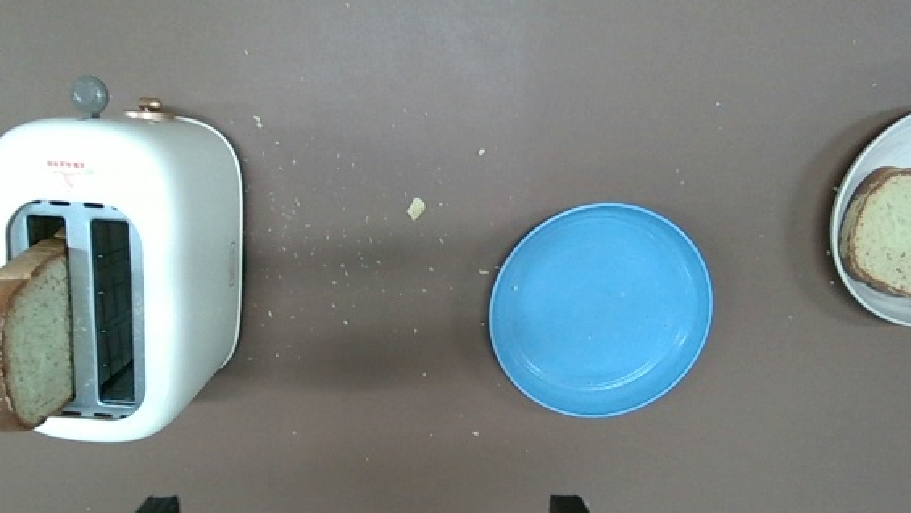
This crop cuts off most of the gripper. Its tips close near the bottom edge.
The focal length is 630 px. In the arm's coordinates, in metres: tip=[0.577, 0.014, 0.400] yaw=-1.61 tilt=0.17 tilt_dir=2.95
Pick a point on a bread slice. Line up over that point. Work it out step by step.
Bread slice: at (20, 315)
Going straight down, the gripper lands at: (406, 225)
Error right in the image: about -0.220 m
Error up in the image: about -0.010 m
Image right, in the arm's axes = (cos(yaw), sin(yaw)) = (cos(-1.61), sin(-1.61)) = (-0.039, -0.999)
Image up, in the arm's axes = (-sin(yaw), cos(yaw)) = (0.999, -0.039)
Move = error right * image right + error up * image up = -0.220 * (-0.039, -0.999) + (-0.010) * (0.999, -0.039) = (-0.001, 0.220) m
Goal = tip + move = (0.577, 0.014) + (-0.001, 0.220) = (0.576, 0.234) m
Distance to move = sqrt((-0.001)^2 + 0.220^2) = 0.220 m
Lined up before the move (within 0.02 m)? 0.220 >= 0.02, so no
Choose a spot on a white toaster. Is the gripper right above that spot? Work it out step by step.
White toaster: at (141, 186)
Going straight down, the gripper lands at: (406, 225)
Error right in the image: about -0.162 m
Error up in the image: about 0.057 m
Image right, in the arm's axes = (cos(yaw), sin(yaw)) = (cos(-1.61), sin(-1.61)) = (-0.039, -0.999)
Image up, in the arm's axes = (-sin(yaw), cos(yaw)) = (0.999, -0.039)
Move = error right * image right + error up * image up = -0.162 * (-0.039, -0.999) + 0.057 * (0.999, -0.039) = (0.063, 0.160) m
Goal = tip + move = (0.577, 0.014) + (0.063, 0.160) = (0.640, 0.174) m
Distance to move = sqrt(0.063^2 + 0.160^2) = 0.172 m
Lined up (within 0.02 m)? 0.172 >= 0.02, so no
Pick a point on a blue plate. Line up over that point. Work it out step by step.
Blue plate: at (600, 313)
Going straight down, the gripper lands at: (406, 225)
Error right in the image: about 0.175 m
Error up in the image: about -0.084 m
Image right, in the arm's axes = (cos(yaw), sin(yaw)) = (cos(-1.61), sin(-1.61)) = (-0.039, -0.999)
Image up, in the arm's axes = (-sin(yaw), cos(yaw)) = (0.999, -0.039)
Move = error right * image right + error up * image up = 0.175 * (-0.039, -0.999) + (-0.084) * (0.999, -0.039) = (-0.091, -0.172) m
Goal = tip + move = (0.577, 0.014) + (-0.091, -0.172) = (0.486, -0.158) m
Distance to move = sqrt((-0.091)^2 + (-0.172)^2) = 0.195 m
Lined up before the move (within 0.02 m)? 0.195 >= 0.02, so no
